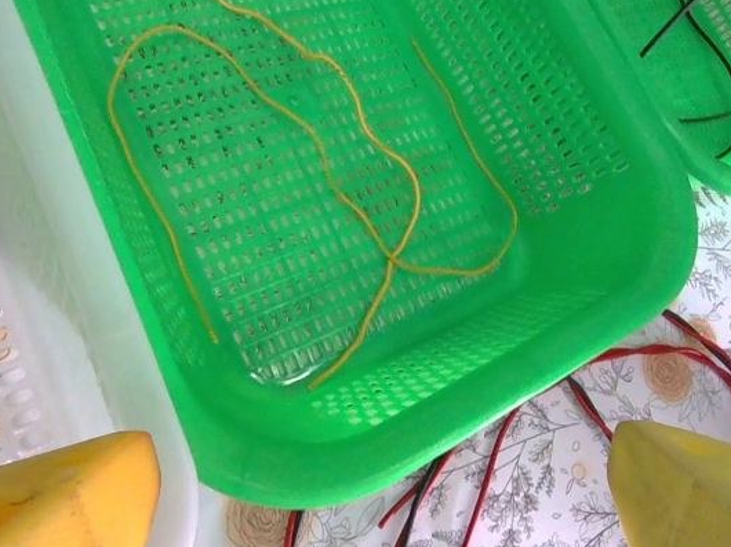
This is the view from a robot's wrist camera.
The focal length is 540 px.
Moving the white basket at 42,363 which way, right or left, would make it more off-centre in the picture? -> left
Which way does the white basket at 42,363 travel if it's shoved outward, away from the photo's middle, right or left? -> left
